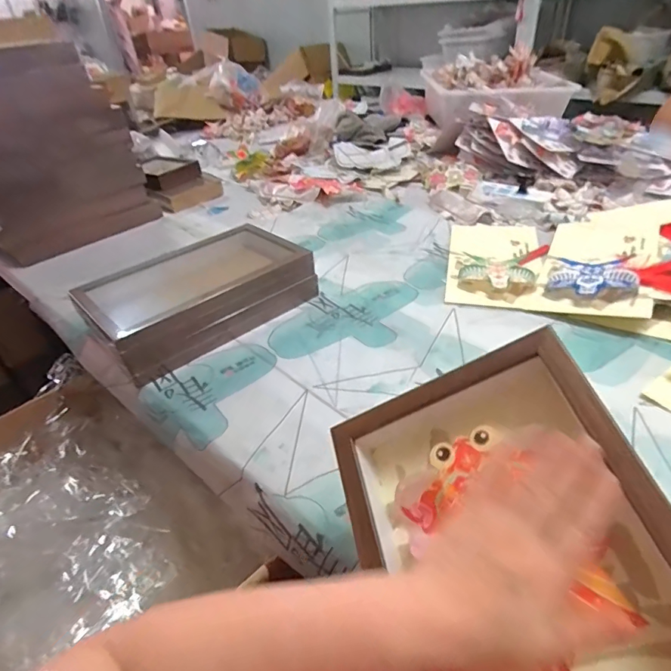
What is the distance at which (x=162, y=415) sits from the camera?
633 millimetres

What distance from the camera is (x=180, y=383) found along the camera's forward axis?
2.169 ft

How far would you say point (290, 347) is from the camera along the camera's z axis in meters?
0.715

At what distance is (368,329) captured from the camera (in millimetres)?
743

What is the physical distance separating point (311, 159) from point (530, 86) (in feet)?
2.808

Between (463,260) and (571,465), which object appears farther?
(463,260)

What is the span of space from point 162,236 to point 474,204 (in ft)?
2.561

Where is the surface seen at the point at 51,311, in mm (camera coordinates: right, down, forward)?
(-565, -47, 903)

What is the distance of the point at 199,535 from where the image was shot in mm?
723

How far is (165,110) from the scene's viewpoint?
226.0cm

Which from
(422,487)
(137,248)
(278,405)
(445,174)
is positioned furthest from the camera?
(445,174)

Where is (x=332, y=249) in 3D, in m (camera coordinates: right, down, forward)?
(-0.006, -0.189, 1.000)

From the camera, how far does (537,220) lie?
1.033 meters

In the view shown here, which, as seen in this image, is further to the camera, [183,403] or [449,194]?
[449,194]

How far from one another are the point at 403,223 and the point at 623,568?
90.5 cm

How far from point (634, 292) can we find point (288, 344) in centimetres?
55.2

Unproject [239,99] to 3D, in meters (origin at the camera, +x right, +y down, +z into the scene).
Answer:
(-0.461, -1.138, 2.183)

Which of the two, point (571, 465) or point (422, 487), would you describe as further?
point (422, 487)

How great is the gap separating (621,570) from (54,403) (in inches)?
32.36

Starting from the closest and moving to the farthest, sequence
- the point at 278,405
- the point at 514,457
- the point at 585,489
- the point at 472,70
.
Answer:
the point at 585,489 → the point at 514,457 → the point at 278,405 → the point at 472,70

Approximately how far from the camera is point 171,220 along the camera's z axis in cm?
121.6

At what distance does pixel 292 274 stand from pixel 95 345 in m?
0.342

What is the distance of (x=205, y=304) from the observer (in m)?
0.686
